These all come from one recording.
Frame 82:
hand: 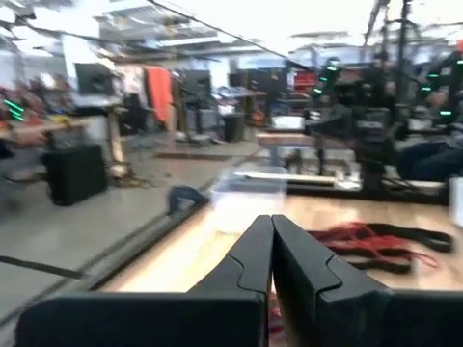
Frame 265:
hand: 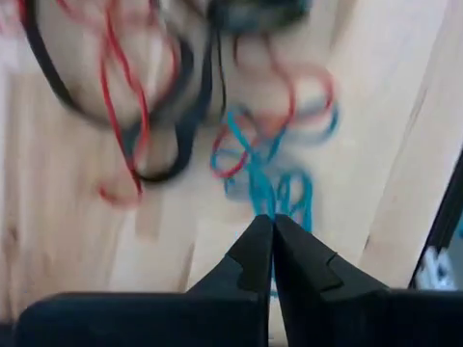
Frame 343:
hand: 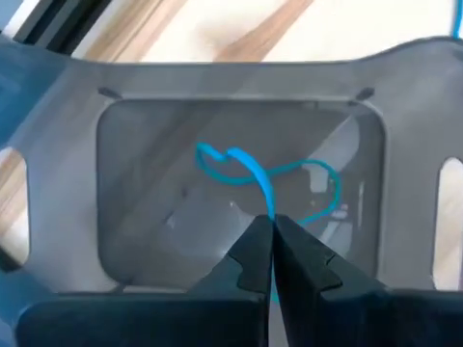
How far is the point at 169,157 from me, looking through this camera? I'd say 0.6 ft.
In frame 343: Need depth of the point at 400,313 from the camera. 0.1 ft from the camera.
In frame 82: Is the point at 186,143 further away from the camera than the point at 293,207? yes
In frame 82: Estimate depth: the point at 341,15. Somewhere near 13.7 ft.
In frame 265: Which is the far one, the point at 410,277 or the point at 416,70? I'd go with the point at 410,277.
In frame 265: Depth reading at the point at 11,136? 0.7 ft, roughly.
